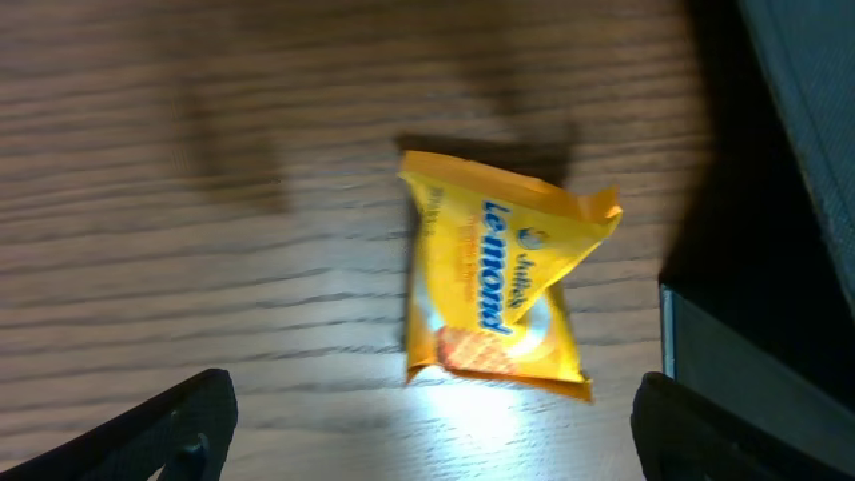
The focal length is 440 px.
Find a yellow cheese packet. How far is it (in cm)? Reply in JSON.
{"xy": [509, 233], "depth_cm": 12.1}
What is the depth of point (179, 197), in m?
0.137
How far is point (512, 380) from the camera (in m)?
0.140
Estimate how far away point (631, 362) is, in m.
0.174
